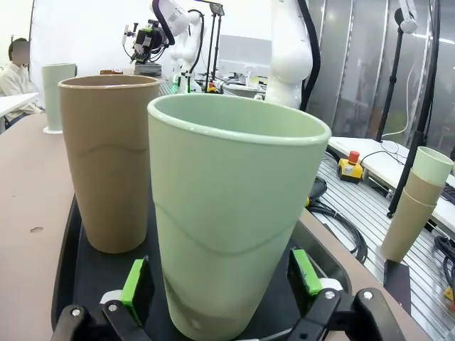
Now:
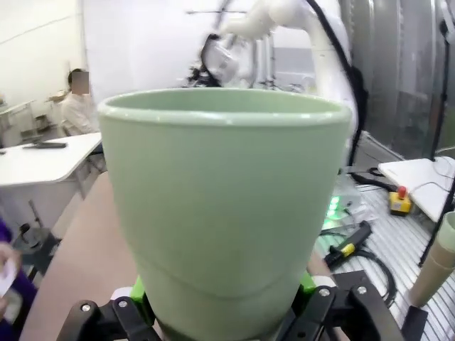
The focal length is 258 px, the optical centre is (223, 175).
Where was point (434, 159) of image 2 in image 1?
[380, 141]
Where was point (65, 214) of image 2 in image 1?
out of view
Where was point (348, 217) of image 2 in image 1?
hidden
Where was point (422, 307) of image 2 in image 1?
[399, 264]
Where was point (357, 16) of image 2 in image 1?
hidden
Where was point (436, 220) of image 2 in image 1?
[393, 184]
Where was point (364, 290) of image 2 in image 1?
on the gripper
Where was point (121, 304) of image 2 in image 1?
on the gripper
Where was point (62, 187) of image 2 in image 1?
out of view
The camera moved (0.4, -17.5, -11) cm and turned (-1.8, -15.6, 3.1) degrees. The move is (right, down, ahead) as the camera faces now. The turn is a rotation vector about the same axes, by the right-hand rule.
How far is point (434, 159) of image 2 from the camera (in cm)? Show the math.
Same point in image 1: (380, 141)
Lens distortion: too large to triangulate
Estimated depth ≈ 98.7 cm
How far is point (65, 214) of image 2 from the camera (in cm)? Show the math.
Same point in image 1: out of view, so can't triangulate
Estimated depth ≈ 184.7 cm
